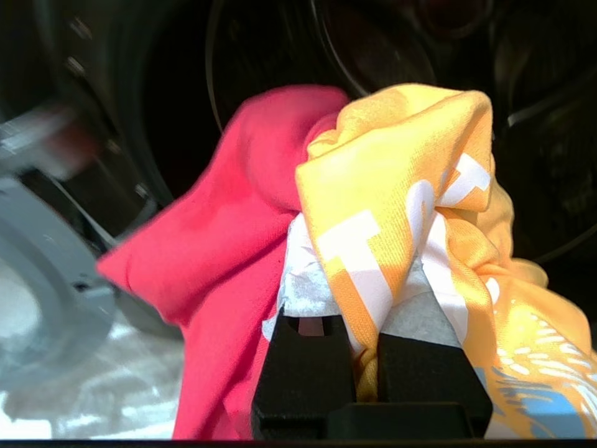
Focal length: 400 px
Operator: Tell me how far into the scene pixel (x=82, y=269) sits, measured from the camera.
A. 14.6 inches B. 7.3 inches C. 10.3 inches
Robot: A. 14.6 inches
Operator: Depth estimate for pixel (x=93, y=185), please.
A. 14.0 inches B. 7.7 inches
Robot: A. 14.0 inches
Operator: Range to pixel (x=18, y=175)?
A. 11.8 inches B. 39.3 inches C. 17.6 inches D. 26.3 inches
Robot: A. 11.8 inches
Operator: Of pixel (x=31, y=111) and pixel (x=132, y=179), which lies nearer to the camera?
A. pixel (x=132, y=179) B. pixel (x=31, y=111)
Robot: B. pixel (x=31, y=111)
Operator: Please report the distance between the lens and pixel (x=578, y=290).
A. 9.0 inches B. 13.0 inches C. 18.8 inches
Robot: B. 13.0 inches
